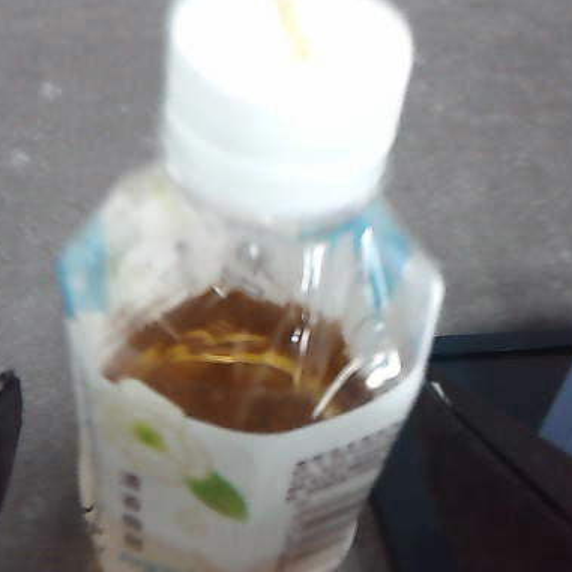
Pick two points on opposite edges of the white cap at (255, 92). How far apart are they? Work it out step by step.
Actual size: about 4.6 cm
Edges: (166, 88), (401, 100)
Apparent size = sqrt((401 - 166)^2 + (100 - 88)^2) = 235 px
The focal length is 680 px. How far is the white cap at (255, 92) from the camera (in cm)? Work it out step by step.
Depth = focal length * actual size / apparent size = 680 * 4.6 / 235 = 13.3 cm
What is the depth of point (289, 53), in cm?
12.6
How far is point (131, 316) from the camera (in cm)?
12.4
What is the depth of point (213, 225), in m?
0.134
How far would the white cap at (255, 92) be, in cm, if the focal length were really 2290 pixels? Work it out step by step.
Depth = focal length * actual size / apparent size = 2290 * 4.6 / 235 = 44.8 cm
